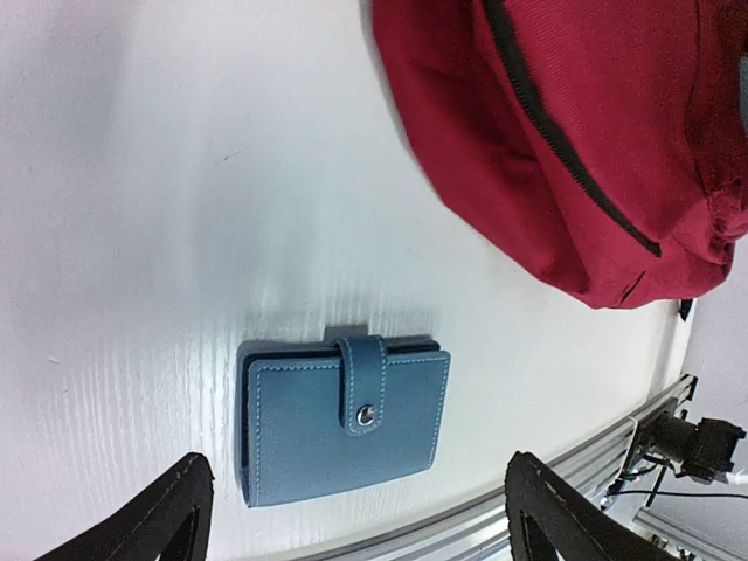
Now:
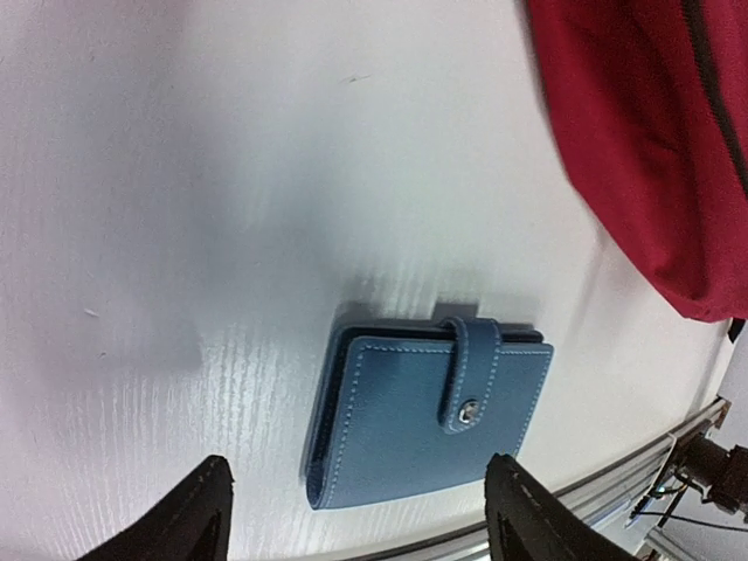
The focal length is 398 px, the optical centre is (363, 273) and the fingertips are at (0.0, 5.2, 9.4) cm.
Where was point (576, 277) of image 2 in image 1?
[471, 287]
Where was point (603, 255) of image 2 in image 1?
[500, 263]
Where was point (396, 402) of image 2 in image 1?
[297, 412]
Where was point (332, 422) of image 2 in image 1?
[247, 432]
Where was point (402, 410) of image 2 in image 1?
[305, 419]
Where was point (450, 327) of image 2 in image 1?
[337, 346]
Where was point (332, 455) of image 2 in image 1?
[251, 459]
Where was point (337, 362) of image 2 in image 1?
[243, 382]
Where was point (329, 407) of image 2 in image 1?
[244, 419]
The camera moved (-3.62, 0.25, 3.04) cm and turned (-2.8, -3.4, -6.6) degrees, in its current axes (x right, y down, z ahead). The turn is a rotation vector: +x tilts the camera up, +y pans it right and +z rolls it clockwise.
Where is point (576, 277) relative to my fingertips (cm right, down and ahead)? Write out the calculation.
Same point in image 1: (471, 287)
Lens distortion: too large to triangulate
Depth by eye ≈ 18.5 cm
Right of the camera ≈ 10.9 cm
Down from the camera ≈ 0.2 cm
From the fingertips = (right, down, depth) - fingertips = (10.9, 0.2, 18.5) - (0.0, 5.2, 9.4) = (10.9, -5.0, 9.1) cm
Between the fingers? no
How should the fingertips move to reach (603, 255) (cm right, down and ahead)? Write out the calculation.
Same point in image 1: (500, 263)
Lens distortion: too large to triangulate
Depth by eye ≈ 19.2 cm
Right of the camera ≈ 13.2 cm
Down from the camera ≈ -1.0 cm
From the fingertips = (right, down, depth) - fingertips = (13.2, -1.0, 19.2) - (0.0, 5.2, 9.4) = (13.2, -6.2, 9.8) cm
Between the fingers? no
